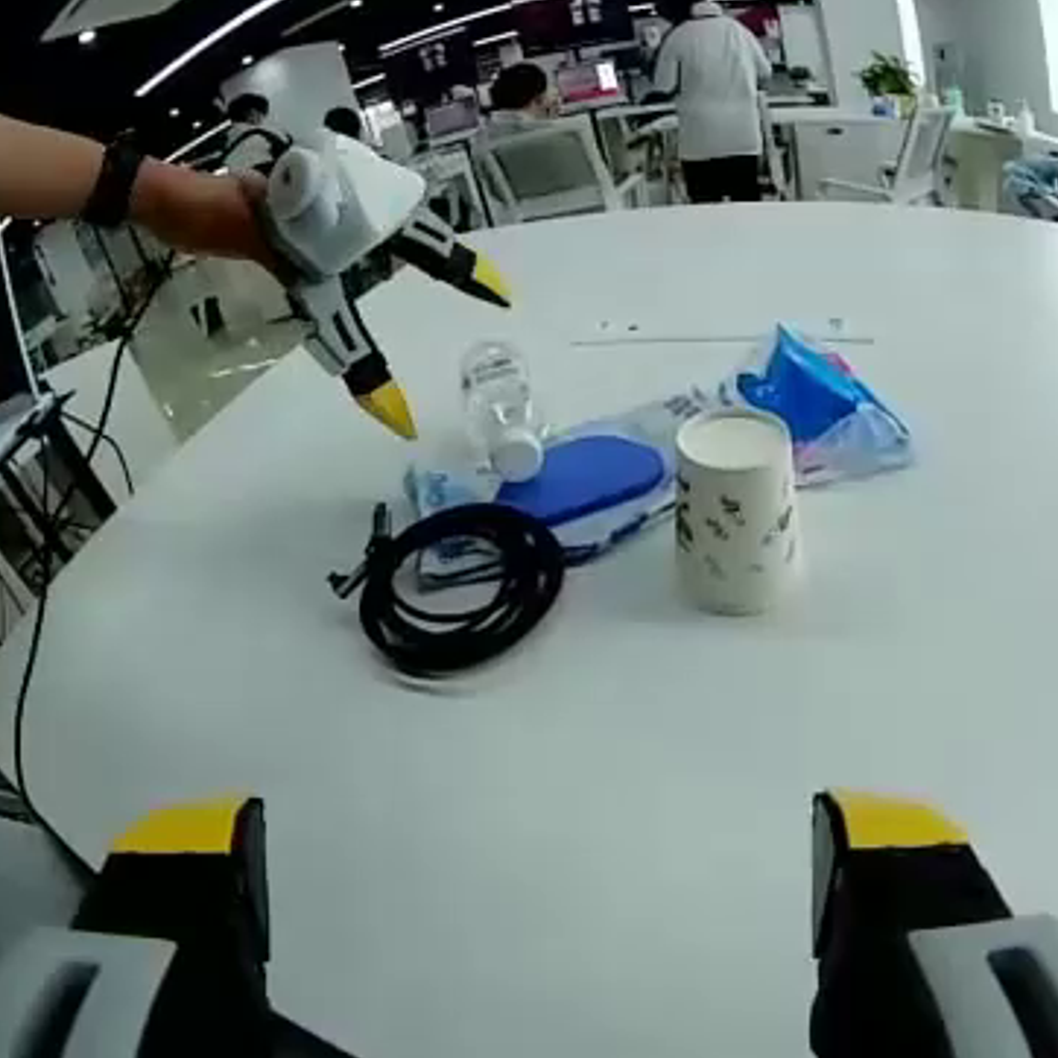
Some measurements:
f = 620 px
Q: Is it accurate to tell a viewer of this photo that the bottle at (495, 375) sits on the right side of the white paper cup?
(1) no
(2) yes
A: (1) no
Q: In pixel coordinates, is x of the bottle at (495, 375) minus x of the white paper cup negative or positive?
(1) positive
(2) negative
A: (2) negative
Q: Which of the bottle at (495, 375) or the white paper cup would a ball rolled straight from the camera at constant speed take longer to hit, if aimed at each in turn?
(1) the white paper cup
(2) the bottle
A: (2) the bottle
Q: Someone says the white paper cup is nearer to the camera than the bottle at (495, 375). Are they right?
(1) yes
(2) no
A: (1) yes
